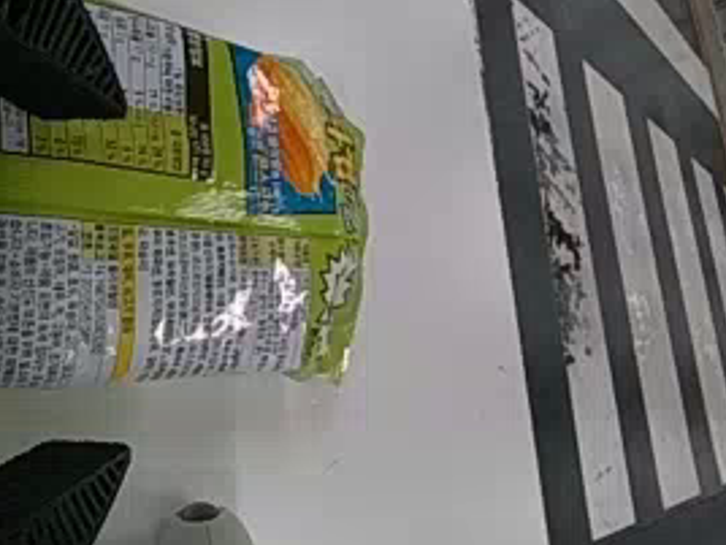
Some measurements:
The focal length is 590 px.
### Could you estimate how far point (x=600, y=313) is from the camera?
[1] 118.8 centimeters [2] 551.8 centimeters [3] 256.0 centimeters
3

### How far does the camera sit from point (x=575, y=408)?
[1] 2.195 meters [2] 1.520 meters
1

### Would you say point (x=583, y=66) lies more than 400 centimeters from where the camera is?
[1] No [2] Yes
1

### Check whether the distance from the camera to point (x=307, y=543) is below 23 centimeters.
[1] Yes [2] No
2

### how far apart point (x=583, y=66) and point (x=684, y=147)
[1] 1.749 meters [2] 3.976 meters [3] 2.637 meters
1

